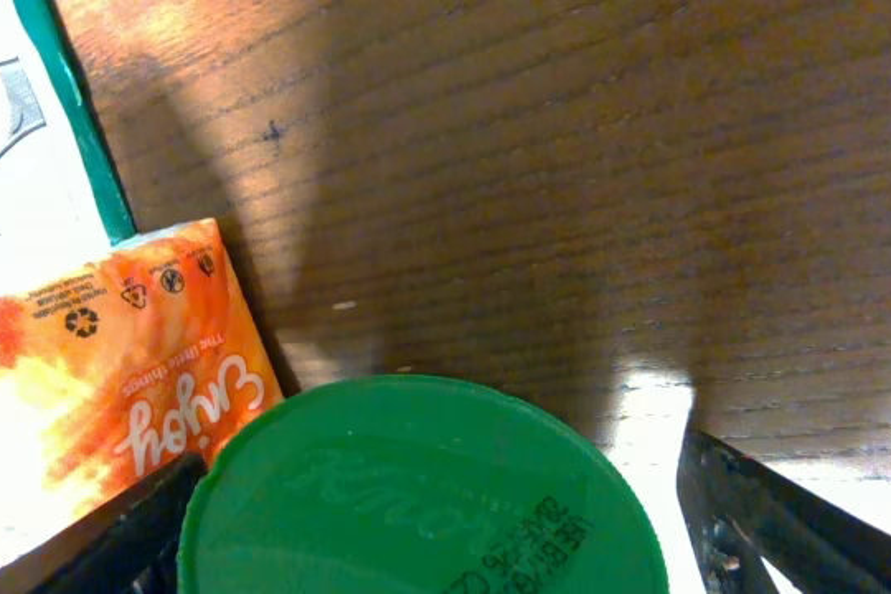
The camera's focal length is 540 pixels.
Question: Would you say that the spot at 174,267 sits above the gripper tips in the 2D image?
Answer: yes

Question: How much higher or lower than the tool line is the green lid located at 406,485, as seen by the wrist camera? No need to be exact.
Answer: 2 centimeters up

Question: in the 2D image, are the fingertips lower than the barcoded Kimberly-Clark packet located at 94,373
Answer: yes

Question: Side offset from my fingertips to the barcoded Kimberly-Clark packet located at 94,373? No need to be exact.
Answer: 5 centimeters left

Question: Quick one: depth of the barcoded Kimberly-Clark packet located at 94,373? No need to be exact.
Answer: 8 centimeters

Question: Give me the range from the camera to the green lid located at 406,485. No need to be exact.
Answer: 7 centimeters

